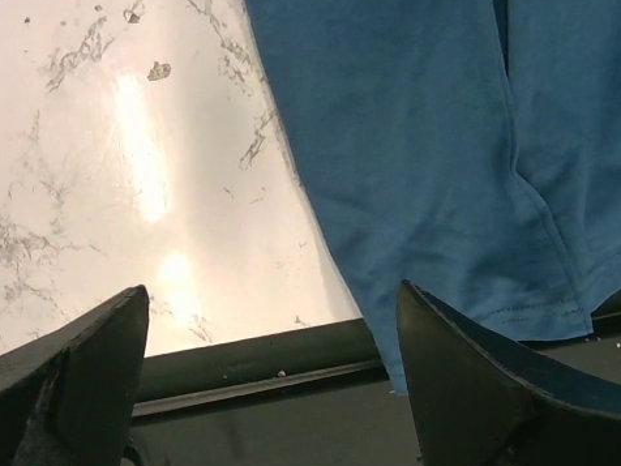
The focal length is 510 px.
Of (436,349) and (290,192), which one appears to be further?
(290,192)

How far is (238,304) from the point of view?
26.4cm

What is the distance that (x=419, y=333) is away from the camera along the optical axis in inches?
5.05

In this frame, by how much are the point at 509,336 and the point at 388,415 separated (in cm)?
8.0

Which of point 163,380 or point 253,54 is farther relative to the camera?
point 163,380

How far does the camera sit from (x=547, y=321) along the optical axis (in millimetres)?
273

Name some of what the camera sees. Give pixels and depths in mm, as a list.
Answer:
- teal hem (478, 92): 241 mm

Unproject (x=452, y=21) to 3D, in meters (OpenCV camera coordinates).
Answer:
(0.063, -0.094, 0.232)

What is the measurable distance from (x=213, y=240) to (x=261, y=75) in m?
0.082

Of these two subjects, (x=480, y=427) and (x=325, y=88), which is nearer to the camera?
(x=480, y=427)

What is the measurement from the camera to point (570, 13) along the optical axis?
0.234 meters

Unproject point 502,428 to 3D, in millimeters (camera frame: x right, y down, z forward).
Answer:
(30, 31, 82)

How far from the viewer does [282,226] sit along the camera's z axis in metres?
0.255

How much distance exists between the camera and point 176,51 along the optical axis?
8.80 inches

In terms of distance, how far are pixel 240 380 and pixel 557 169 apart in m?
0.195

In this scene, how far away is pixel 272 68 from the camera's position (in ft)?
0.750

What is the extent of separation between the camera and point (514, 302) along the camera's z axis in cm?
26.7
